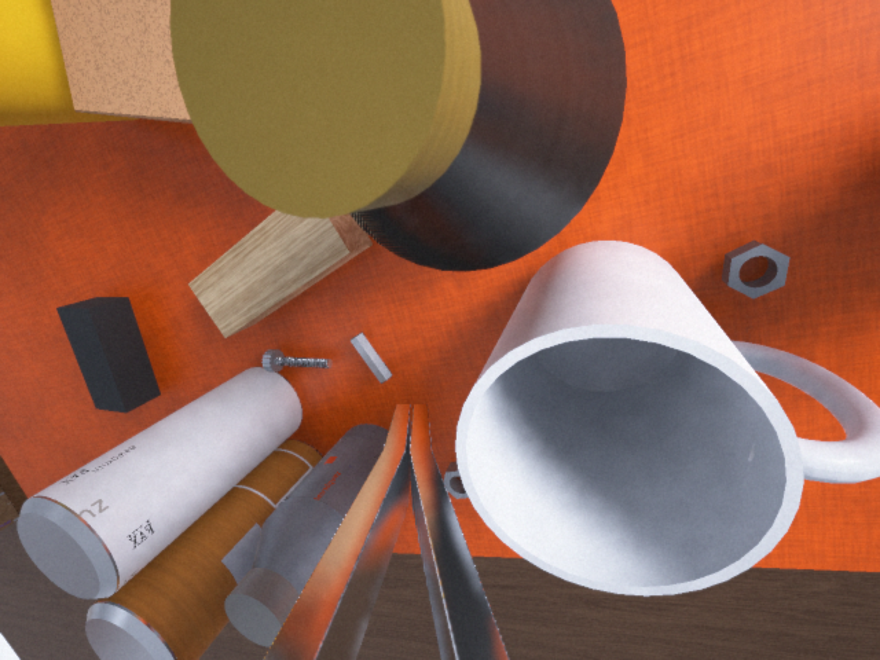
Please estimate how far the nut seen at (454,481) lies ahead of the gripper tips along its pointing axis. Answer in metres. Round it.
Around 0.07 m
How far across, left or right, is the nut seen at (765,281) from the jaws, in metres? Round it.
0.14 m right
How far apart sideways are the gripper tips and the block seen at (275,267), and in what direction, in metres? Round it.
0.08 m left
